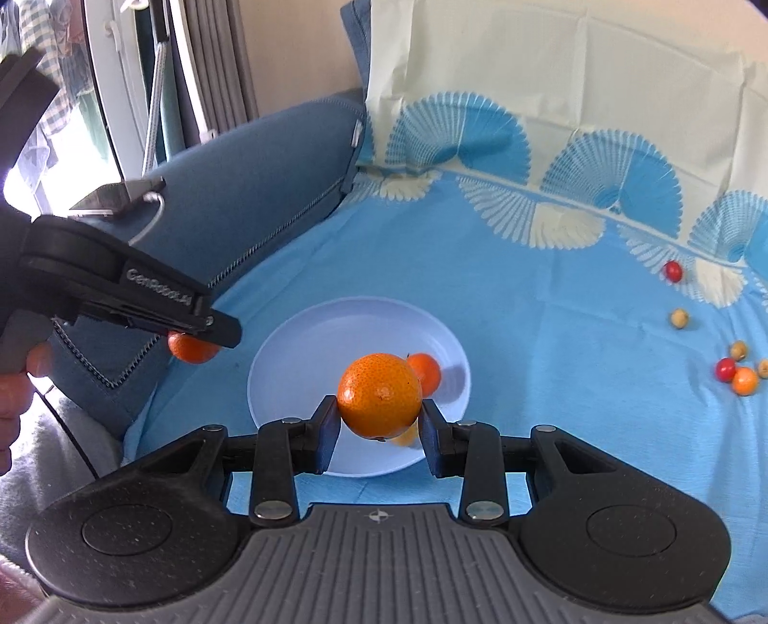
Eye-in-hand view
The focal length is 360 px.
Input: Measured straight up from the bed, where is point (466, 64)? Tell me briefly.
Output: Measured up from the bed, point (466, 64) is at 22.1 centimetres.
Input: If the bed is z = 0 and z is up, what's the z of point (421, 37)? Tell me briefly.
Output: Point (421, 37) is 26.9 centimetres above the bed.
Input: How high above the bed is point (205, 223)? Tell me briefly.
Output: Point (205, 223) is 10.0 centimetres above the bed.
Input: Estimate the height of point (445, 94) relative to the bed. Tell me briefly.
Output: Relative to the bed, the height of point (445, 94) is 16.4 centimetres.
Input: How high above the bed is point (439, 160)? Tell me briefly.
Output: Measured up from the bed, point (439, 160) is at 4.8 centimetres.
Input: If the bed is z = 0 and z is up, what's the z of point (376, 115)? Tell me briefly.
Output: Measured up from the bed, point (376, 115) is at 12.1 centimetres.
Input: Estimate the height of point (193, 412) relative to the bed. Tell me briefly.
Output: Point (193, 412) is 0.0 centimetres above the bed.
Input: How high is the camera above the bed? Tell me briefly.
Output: The lens's height over the bed is 27.4 centimetres.
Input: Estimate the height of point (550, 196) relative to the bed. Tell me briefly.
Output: Relative to the bed, the height of point (550, 196) is 1.9 centimetres.
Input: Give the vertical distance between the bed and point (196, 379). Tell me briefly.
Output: Point (196, 379) is 0.0 centimetres above the bed.
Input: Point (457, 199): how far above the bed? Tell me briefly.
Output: Point (457, 199) is 1.6 centimetres above the bed.
